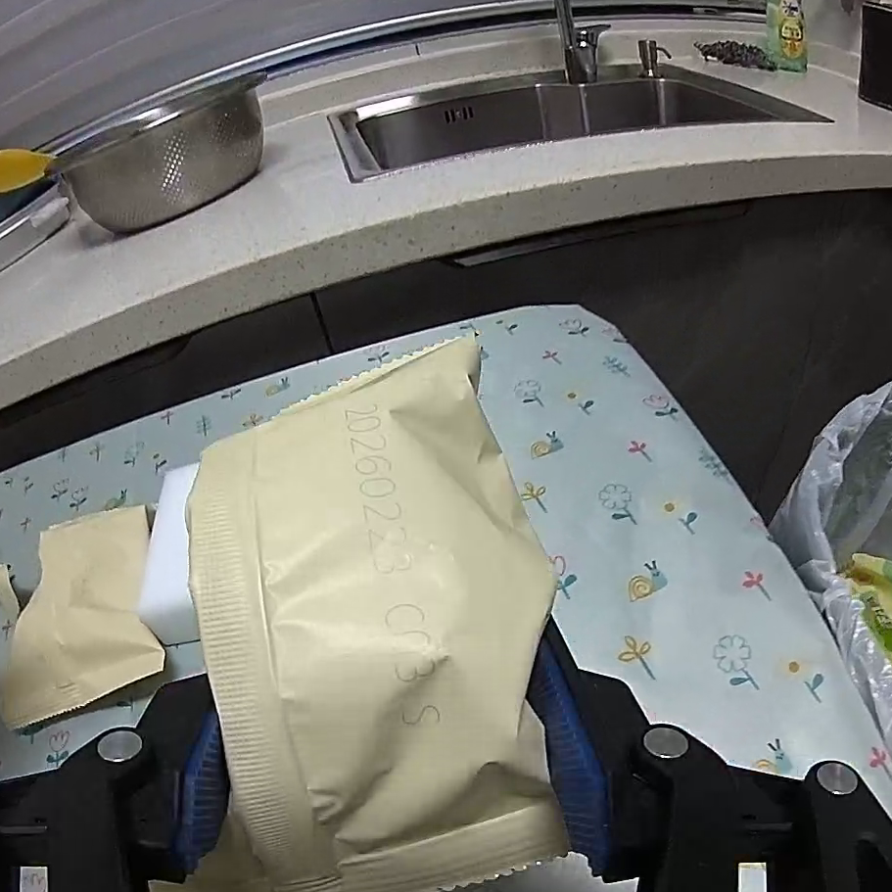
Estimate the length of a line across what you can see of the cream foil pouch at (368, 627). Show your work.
True size ≈ 5.6 cm
Opposite edges: (201, 636), (544, 619)
Size in pixels = √((544 - 201)² + (636 - 619)²) = 343 px
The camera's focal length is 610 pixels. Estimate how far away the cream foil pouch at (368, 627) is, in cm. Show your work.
Distance from the camera = focal length · true size / size in pixels = 610 · 5.6 / 343 = 10.0 cm
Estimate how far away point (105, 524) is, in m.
0.31
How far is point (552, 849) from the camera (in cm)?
8.3
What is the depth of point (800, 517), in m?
0.24
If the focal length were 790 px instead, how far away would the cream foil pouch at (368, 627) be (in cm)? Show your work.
Distance from the camera = focal length · true size / size in pixels = 790 · 5.6 / 343 = 12.9 cm
